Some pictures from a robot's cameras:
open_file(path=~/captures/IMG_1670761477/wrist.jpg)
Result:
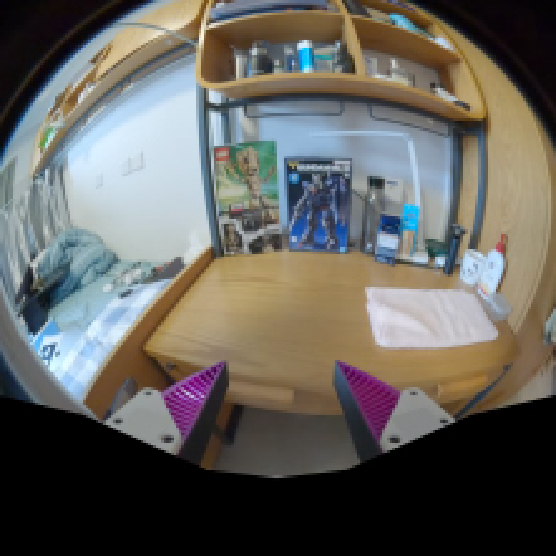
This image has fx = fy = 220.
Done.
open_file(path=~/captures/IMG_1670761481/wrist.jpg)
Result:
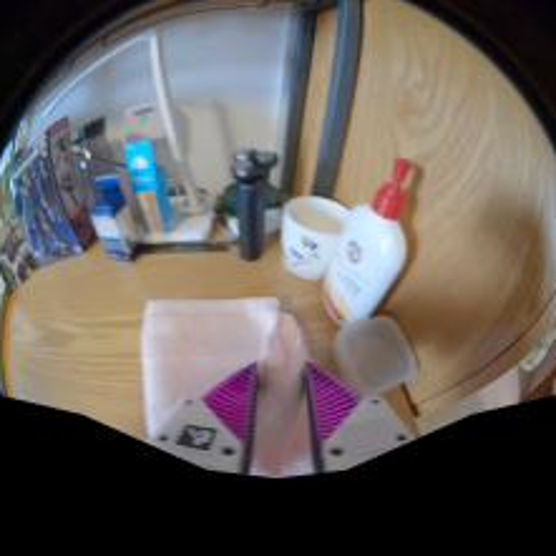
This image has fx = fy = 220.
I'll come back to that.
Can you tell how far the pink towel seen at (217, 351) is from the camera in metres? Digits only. 0.197
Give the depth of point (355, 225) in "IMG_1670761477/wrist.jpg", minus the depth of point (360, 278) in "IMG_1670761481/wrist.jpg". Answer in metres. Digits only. 0.587
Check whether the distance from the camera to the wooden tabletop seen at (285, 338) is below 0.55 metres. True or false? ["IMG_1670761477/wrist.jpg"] true
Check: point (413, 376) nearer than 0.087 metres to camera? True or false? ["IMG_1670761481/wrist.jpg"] false
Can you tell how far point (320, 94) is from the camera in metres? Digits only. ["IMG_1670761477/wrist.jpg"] 0.470
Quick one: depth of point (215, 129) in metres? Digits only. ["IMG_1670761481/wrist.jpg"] 0.381
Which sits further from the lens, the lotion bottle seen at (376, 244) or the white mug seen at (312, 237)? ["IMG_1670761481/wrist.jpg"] white mug
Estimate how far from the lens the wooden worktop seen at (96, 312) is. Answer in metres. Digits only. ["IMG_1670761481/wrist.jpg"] 0.243
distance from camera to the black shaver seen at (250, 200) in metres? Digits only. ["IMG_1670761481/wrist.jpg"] 0.263
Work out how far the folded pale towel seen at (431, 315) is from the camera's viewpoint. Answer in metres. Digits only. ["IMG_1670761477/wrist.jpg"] 0.404
